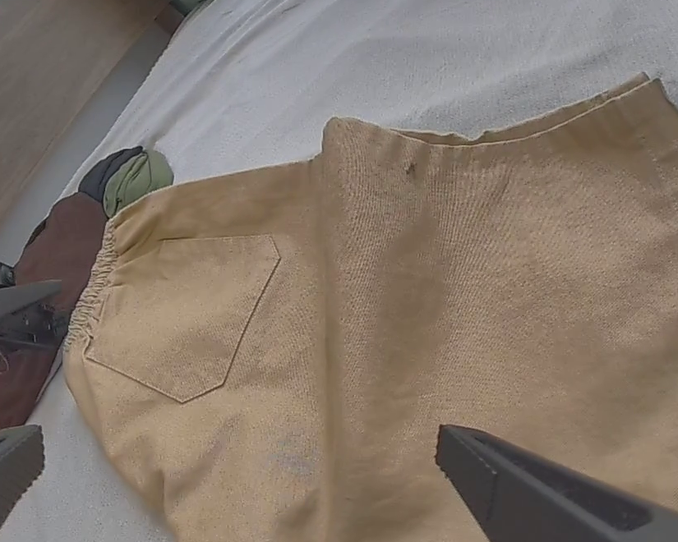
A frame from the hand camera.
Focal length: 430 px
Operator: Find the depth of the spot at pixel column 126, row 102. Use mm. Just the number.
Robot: 1052
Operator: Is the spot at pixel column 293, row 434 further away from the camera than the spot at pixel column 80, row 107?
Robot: no
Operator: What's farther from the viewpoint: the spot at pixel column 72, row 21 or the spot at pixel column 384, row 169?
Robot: spot at pixel column 72, row 21
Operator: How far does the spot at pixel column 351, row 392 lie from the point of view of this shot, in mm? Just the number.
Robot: 171
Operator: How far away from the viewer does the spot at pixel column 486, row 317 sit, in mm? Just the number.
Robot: 182
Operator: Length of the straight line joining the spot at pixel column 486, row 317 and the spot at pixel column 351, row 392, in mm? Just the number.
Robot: 64
